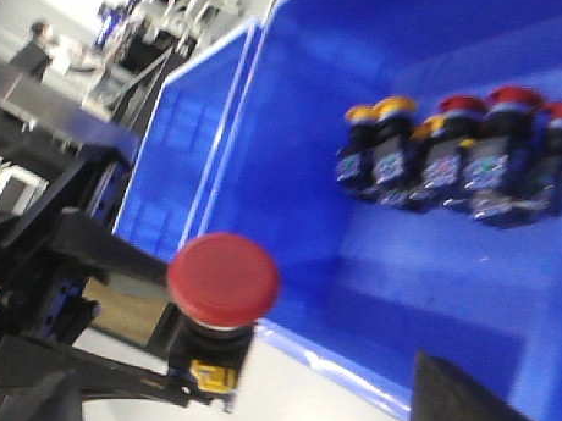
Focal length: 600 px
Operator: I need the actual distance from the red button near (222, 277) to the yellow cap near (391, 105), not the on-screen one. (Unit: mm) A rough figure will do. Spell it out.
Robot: three hundred ninety-one millimetres
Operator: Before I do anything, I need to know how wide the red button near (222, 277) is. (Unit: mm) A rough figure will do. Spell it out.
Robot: thirty-eight millimetres
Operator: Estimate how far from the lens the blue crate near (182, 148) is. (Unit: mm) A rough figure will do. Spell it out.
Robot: one thousand fifty-three millimetres
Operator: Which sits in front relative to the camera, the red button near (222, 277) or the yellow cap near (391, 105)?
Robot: the red button
